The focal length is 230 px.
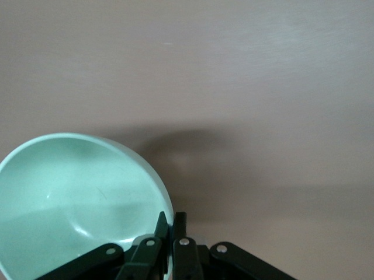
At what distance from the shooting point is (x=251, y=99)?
0.680 ft

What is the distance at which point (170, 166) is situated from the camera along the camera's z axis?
9.14 inches

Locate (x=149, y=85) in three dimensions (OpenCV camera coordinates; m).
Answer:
(-0.038, -0.053, 0.218)

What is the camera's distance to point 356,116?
0.197m

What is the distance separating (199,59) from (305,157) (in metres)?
0.134

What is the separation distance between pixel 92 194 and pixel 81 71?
0.123 metres

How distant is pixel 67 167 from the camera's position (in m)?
0.175

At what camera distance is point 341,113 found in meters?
0.199

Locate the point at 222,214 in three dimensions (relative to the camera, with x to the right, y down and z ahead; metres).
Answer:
(0.036, 0.077, 0.235)

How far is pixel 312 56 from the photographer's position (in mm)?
192

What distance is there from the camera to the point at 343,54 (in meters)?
0.189

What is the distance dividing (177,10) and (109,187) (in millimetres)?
165

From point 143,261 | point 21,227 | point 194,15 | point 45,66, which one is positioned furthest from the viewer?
point 45,66

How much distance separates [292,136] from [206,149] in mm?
82

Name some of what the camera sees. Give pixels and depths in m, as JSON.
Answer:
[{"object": "green bowl", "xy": [77, 199], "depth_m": 0.188}]

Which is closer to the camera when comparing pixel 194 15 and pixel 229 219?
pixel 194 15

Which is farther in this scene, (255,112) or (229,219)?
(229,219)

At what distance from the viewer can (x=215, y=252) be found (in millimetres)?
107
